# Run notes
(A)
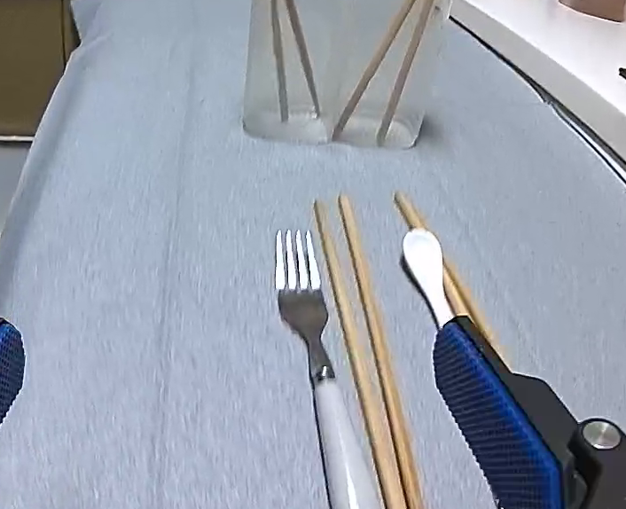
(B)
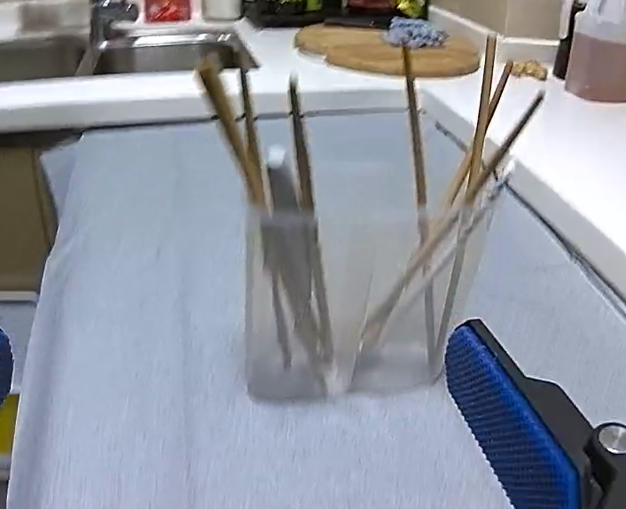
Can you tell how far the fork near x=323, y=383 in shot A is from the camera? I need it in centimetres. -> I'd estimate 23.3 centimetres.
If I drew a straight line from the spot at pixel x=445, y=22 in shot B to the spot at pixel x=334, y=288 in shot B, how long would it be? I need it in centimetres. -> ~94.6 centimetres
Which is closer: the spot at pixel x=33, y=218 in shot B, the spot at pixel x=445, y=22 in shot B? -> The spot at pixel x=33, y=218 in shot B.
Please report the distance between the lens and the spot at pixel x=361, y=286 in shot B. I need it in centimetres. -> I'd estimate 32.4 centimetres.
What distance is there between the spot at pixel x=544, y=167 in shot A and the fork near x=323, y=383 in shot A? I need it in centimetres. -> roughly 30.8 centimetres
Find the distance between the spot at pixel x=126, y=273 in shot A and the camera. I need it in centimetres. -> 27.2 centimetres or so.
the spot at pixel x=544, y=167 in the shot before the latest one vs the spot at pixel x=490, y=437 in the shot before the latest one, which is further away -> My answer is the spot at pixel x=544, y=167 in the shot before the latest one.
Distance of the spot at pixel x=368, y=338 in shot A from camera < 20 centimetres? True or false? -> false
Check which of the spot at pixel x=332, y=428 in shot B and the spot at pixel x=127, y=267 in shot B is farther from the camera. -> I think the spot at pixel x=127, y=267 in shot B.
